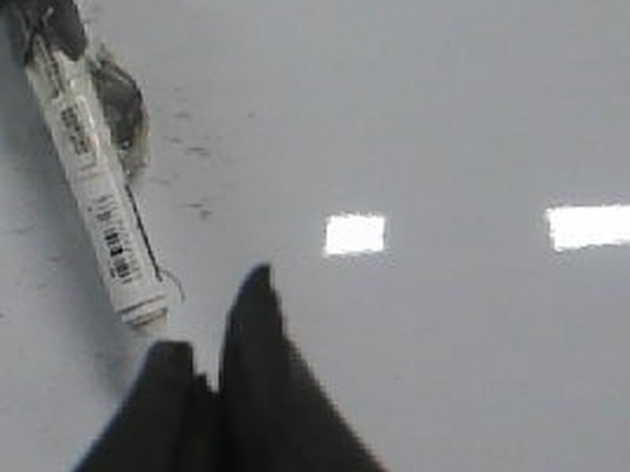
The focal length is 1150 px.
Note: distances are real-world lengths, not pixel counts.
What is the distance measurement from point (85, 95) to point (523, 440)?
0.15 metres

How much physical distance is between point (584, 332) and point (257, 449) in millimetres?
244

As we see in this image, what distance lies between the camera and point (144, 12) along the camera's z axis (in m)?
0.34

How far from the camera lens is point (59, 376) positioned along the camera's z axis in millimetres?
323

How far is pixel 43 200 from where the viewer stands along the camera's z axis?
0.33 metres

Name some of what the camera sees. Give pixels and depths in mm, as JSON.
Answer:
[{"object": "marker", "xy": [74, 130], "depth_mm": 303}]

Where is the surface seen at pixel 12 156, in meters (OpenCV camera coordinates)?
(-0.087, -0.023, 0.328)

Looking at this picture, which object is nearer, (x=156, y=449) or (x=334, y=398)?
(x=156, y=449)

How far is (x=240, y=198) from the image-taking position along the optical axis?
1.088 ft

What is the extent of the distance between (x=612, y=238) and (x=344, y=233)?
76 millimetres

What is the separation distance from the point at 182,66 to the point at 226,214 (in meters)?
0.05

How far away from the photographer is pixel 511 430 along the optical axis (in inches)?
12.94

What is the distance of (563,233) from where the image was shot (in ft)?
1.11

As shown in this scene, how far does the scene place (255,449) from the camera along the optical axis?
10.5 cm

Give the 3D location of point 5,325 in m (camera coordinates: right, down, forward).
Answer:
(-0.087, 0.025, 0.323)

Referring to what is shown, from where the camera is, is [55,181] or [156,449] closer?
[156,449]

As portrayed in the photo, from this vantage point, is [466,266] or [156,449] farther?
[466,266]

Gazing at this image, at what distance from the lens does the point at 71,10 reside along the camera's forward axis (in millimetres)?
310
